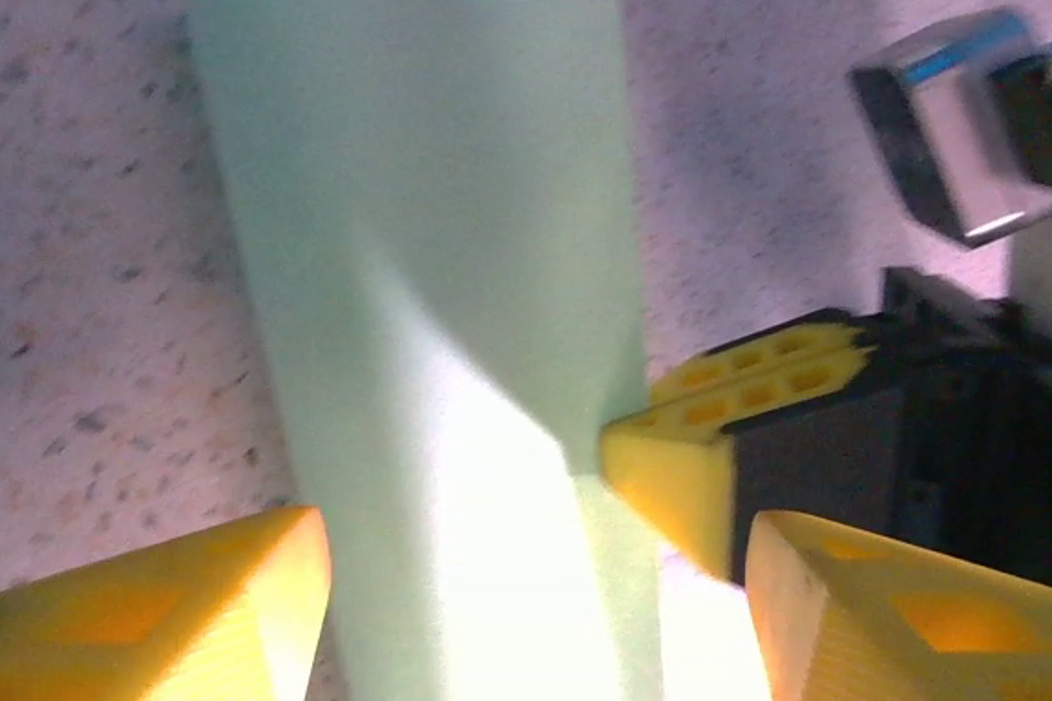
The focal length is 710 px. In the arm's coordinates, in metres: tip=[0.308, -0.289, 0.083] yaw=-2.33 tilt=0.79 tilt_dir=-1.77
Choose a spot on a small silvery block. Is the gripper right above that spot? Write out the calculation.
Small silvery block: pixel (956, 123)
Spot straight below the gripper: (332, 437)
Gap right in the image ≈ 0.091 m
Gap up in the image ≈ 0.061 m
Image right, in the arm's axes = (cos(yaw), sin(yaw)) = (cos(-2.33), sin(-2.33)) = (-0.688, -0.725)
Image up, in the arm's axes = (-sin(yaw), cos(yaw)) = (0.725, -0.688)
Move = gap right × image right + gap up × image up = 0.091 × (-0.688, -0.725) + 0.061 × (0.725, -0.688) = (-0.018, -0.108) m
New position = tip + move = (0.308, -0.289) + (-0.018, -0.108) = (0.290, -0.397) m
Distance to move = √((-0.018)² + (-0.108)²) = 0.109 m
Lined up (within 0.02 m)? 0.109 ≥ 0.02, so no
